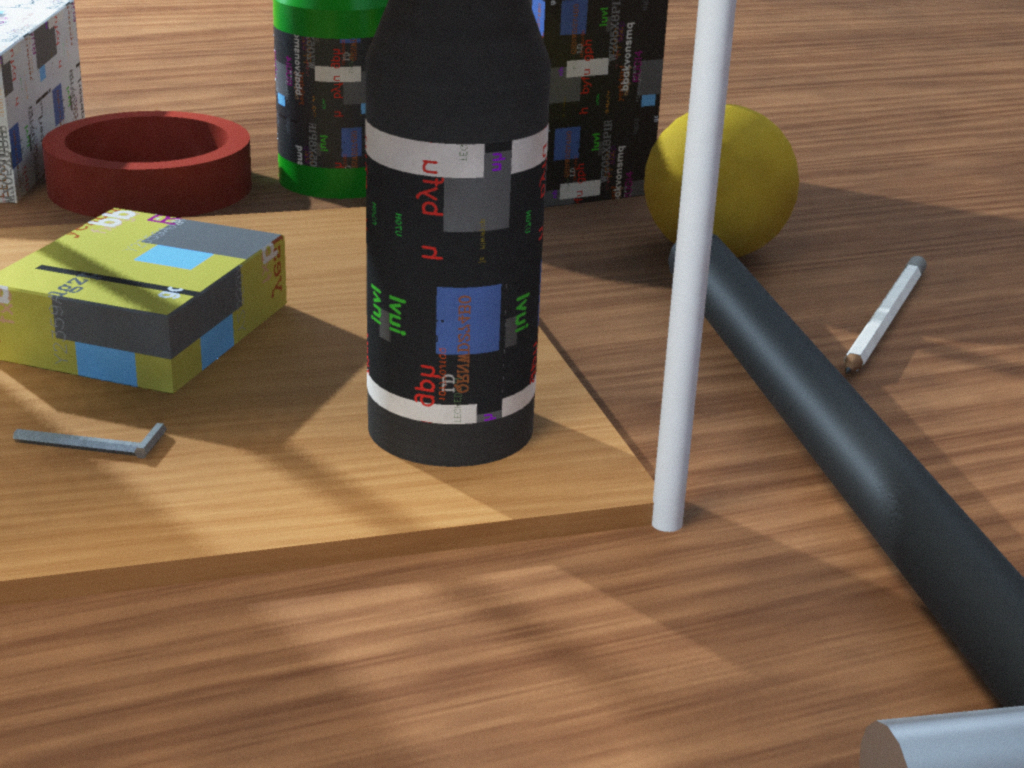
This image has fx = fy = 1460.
Compare the depth of the ball near (x=743, y=180) and the hex key near (x=92, y=441); which is closer to the camera?
hex key
From the camera, how far is the pencil near (x=884, y=315) in centimetres?
57.5
Find which of the box near (x=140, y=298) and pixel (x=869, y=656) lies farther from the camera.
box near (x=140, y=298)
So how far away from us is pixel (x=287, y=719) in this picture in centimetres?
35.4
Pixel (x=151, y=302) or pixel (x=340, y=39): which one is nearer the camera?
pixel (x=151, y=302)
